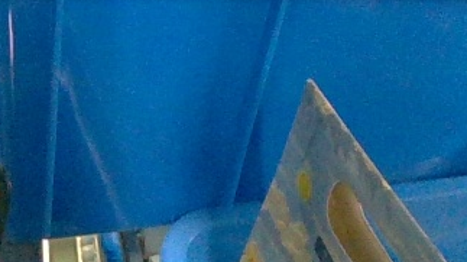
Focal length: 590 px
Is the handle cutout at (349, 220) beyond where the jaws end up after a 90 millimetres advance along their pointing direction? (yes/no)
no
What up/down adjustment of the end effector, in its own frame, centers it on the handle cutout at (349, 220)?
down: 73 millimetres
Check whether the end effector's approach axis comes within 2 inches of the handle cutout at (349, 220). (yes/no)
no
